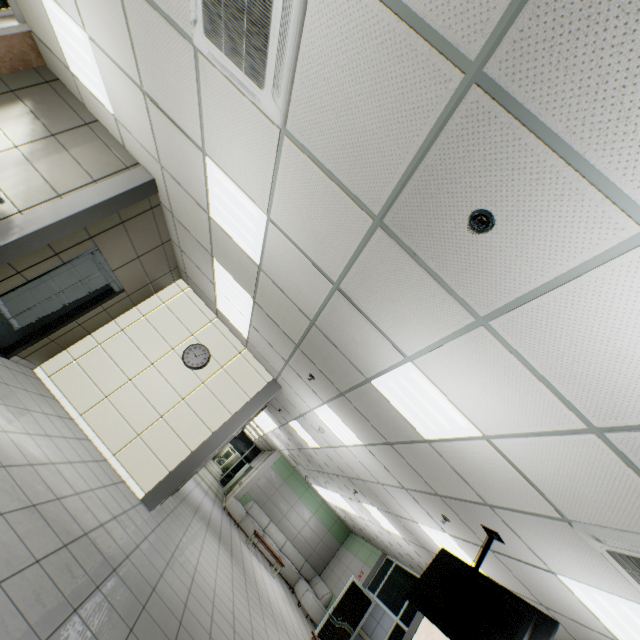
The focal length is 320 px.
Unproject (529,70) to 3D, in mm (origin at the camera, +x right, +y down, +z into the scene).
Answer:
(832, -991, 1271)

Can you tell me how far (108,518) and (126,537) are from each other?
0.35 meters

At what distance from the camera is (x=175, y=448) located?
6.29m

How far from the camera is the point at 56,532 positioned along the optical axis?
311cm

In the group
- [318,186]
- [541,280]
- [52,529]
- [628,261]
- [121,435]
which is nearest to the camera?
[628,261]

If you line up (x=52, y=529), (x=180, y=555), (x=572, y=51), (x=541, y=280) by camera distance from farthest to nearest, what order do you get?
(x=180, y=555) > (x=52, y=529) > (x=541, y=280) > (x=572, y=51)

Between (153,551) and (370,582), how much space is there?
379 inches

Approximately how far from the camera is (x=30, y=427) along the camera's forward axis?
4.28m

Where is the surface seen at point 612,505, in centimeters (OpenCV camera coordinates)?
(219, 139, 239)

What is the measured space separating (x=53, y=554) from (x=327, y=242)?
3691mm

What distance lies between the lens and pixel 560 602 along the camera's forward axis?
13.2ft

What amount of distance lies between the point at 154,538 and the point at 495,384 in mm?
5572

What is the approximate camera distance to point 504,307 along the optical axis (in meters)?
2.02

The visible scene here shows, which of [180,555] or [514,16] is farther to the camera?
[180,555]

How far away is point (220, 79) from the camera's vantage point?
2531 millimetres

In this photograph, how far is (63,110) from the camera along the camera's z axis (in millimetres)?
4891

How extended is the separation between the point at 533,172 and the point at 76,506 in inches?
210

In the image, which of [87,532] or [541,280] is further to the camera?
[87,532]

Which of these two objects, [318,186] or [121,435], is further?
[121,435]

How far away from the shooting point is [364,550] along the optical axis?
508 inches

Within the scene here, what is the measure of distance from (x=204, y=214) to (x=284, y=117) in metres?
2.46

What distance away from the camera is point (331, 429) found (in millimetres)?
6527

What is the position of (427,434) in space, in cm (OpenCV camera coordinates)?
(126, 134, 375)
